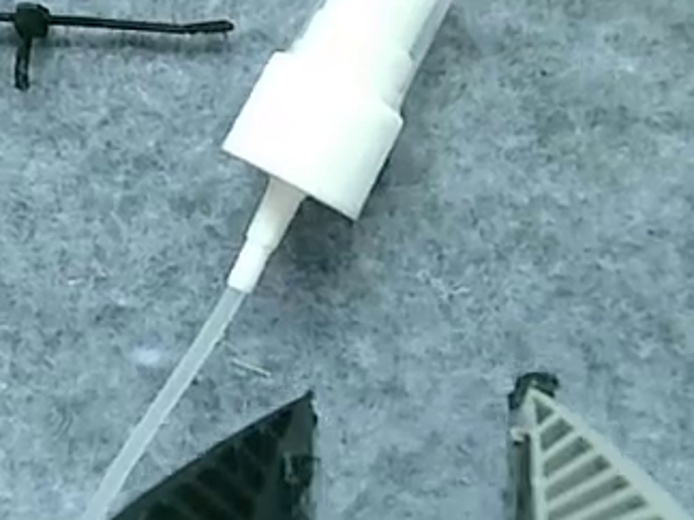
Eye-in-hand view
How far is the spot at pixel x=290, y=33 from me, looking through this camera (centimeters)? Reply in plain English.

The camera sees the spot at pixel x=290, y=33 at a depth of 15.9 centimeters.

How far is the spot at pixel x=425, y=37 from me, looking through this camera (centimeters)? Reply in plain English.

The camera sees the spot at pixel x=425, y=37 at a depth of 14.6 centimeters.

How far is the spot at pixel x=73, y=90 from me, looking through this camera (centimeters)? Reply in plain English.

The camera sees the spot at pixel x=73, y=90 at a depth of 16.7 centimeters.

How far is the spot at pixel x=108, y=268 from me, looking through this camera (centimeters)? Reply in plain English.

The camera sees the spot at pixel x=108, y=268 at a depth of 16.5 centimeters.

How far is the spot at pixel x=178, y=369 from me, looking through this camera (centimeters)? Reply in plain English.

The camera sees the spot at pixel x=178, y=369 at a depth of 16.2 centimeters.

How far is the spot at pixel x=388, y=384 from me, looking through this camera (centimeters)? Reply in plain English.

The camera sees the spot at pixel x=388, y=384 at a depth of 15.6 centimeters.

